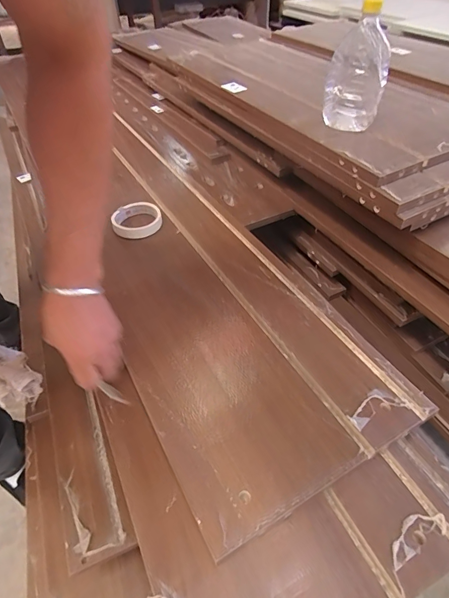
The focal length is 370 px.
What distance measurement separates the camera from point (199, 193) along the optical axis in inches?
30.60

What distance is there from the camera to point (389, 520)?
1.230 feet

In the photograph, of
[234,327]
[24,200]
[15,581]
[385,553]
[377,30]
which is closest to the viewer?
[385,553]

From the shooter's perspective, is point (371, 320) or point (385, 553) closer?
point (385, 553)

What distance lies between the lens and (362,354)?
0.50m

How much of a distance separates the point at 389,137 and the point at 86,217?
57.7 cm

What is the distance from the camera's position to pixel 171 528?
0.38 meters

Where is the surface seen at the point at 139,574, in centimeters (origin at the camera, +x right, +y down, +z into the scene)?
(-11.6, 37.4, 50.4)

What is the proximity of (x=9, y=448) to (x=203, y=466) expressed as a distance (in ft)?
1.53

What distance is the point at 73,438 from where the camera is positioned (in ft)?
1.87

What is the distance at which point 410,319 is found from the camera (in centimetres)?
72.4

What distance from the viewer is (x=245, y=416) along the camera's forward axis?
442 mm

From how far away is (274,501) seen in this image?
0.37 m

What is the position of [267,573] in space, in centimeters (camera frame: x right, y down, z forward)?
(4.0, 25.8, 35.0)

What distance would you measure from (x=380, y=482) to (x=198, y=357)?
0.26 metres

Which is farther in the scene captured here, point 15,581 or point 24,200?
point 24,200

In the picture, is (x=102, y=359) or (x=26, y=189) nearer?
(x=102, y=359)

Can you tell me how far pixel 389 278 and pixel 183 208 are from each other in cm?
41.6

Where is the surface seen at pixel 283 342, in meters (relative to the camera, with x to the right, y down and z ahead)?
(0.081, 0.060, 0.509)

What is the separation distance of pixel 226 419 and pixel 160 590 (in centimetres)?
17.0

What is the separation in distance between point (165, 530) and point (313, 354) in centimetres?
27.0

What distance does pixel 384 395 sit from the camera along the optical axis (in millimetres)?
451

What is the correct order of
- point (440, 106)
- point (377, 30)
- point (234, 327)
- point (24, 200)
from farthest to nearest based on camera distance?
point (24, 200) → point (440, 106) → point (377, 30) → point (234, 327)
